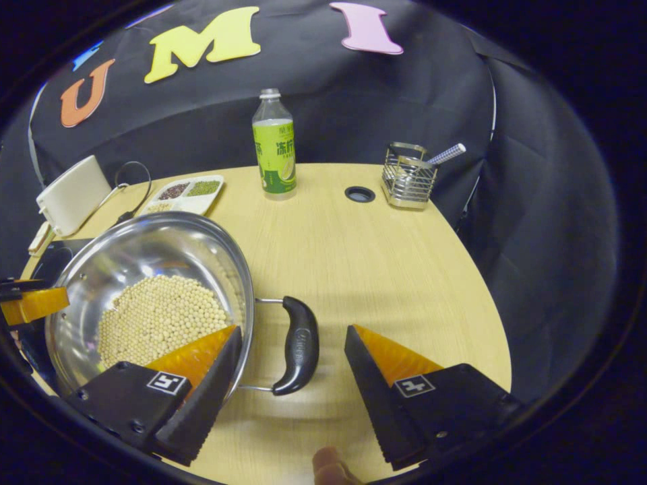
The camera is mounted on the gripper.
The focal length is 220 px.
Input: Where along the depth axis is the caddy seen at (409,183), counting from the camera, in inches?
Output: The depth is 13.0 inches.
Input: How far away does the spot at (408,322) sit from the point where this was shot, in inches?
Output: Looks like 8.1 inches.
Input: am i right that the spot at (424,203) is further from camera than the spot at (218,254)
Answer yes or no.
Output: yes
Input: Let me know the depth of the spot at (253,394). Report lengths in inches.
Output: The camera is 5.5 inches from the spot at (253,394).
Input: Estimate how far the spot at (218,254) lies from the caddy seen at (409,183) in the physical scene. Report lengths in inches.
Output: Around 12.1 inches.
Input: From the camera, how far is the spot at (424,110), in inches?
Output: 19.2 inches, roughly.
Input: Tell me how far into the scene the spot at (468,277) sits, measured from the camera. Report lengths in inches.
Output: Its depth is about 9.9 inches.
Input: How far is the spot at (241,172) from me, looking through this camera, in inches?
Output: It's roughly 17.8 inches from the lens.
